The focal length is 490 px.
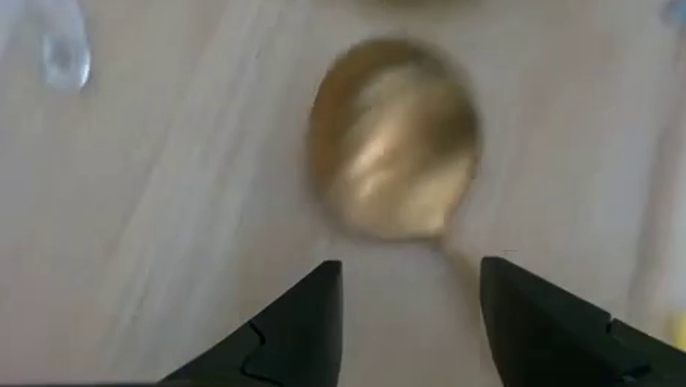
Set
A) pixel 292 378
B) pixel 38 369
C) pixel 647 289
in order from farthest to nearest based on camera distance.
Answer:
1. pixel 647 289
2. pixel 38 369
3. pixel 292 378

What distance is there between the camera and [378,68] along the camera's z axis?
0.469ft

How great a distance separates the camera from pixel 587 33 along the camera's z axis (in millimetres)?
160

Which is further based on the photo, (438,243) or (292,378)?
(438,243)

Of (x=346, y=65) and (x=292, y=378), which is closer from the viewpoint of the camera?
(x=292, y=378)

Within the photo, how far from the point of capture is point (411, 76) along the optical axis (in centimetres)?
14.4

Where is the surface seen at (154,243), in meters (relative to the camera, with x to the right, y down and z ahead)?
(-0.049, 0.013, 0.130)

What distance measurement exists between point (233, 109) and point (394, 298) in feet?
0.230

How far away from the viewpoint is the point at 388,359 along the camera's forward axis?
0.134 metres

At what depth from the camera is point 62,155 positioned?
0.428 ft

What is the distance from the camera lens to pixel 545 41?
15.7cm

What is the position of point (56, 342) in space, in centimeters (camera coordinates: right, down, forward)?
(-7.1, 3.7, 12.3)

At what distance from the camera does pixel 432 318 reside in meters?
0.137

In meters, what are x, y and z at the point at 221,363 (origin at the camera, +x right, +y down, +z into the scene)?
(-0.015, 0.022, 0.063)

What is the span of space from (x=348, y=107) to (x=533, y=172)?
6.1cm

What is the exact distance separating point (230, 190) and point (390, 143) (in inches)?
1.82

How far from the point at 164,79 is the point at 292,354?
99 millimetres

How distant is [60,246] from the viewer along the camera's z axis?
0.127 metres

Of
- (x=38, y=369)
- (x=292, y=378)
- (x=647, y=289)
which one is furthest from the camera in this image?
(x=647, y=289)

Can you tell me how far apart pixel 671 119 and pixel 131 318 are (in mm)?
179

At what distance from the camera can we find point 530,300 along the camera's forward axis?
0.080 m

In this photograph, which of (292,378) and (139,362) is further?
(139,362)

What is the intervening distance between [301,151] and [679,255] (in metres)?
0.125
